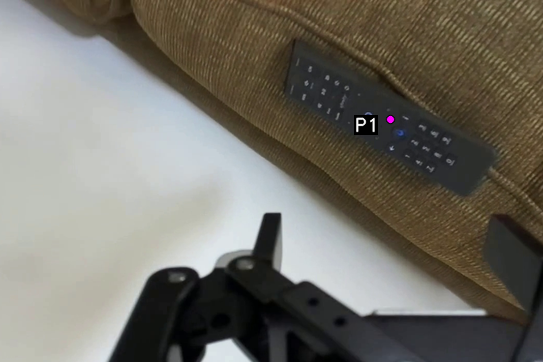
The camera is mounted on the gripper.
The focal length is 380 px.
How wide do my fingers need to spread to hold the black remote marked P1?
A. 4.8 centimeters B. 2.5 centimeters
A
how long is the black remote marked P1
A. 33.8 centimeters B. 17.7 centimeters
B
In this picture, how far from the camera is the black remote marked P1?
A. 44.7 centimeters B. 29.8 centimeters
B
